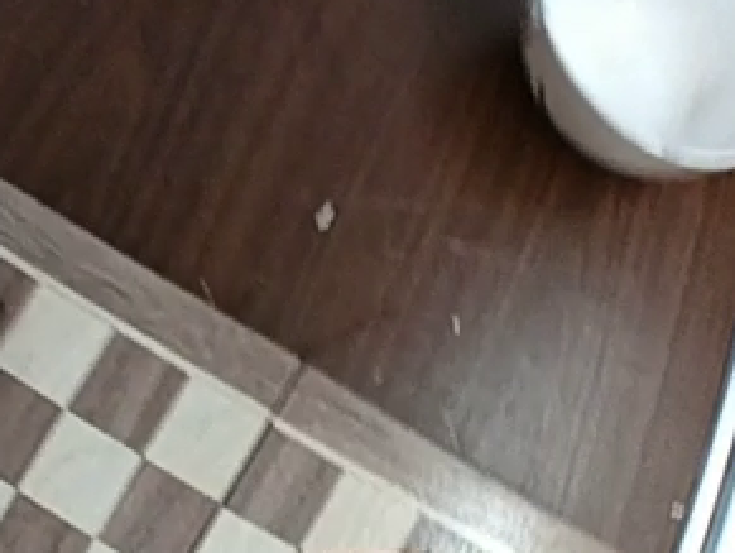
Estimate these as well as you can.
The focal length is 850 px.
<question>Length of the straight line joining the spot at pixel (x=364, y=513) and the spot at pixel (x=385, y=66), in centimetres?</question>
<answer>17.9 centimetres.</answer>
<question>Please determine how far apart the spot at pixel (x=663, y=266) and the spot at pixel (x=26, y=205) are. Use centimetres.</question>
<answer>25.4 centimetres.</answer>
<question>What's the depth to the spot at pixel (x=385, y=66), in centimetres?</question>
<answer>34.3 centimetres.</answer>
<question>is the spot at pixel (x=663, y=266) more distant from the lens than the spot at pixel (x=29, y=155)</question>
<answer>Yes.</answer>
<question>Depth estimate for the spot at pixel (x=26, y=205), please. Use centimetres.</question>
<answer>27.2 centimetres.</answer>
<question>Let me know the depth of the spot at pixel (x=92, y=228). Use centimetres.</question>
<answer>30.0 centimetres.</answer>
